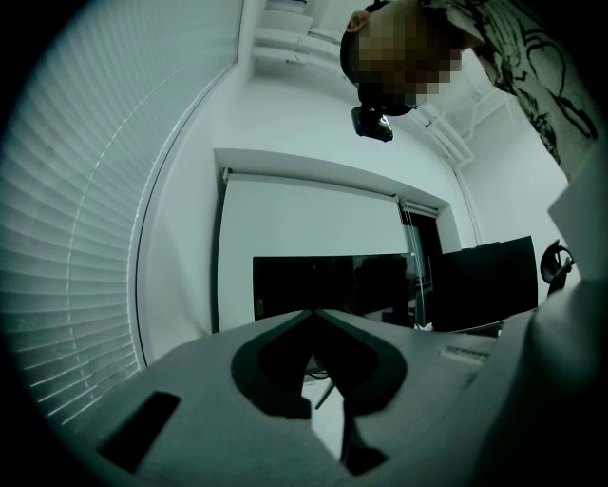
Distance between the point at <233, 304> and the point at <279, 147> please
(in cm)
About 80.8 centimeters.

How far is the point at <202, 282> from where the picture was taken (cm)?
About 55.2 centimeters.

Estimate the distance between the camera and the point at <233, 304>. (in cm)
About 59.1 centimeters.

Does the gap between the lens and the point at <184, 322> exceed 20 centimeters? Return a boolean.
True

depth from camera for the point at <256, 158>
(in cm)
About 66.7 centimeters.

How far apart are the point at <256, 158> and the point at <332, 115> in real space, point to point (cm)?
About 74.2 centimeters.

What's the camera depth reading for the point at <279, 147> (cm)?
About 66.1 centimeters.

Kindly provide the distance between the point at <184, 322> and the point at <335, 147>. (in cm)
About 112.0 centimeters.

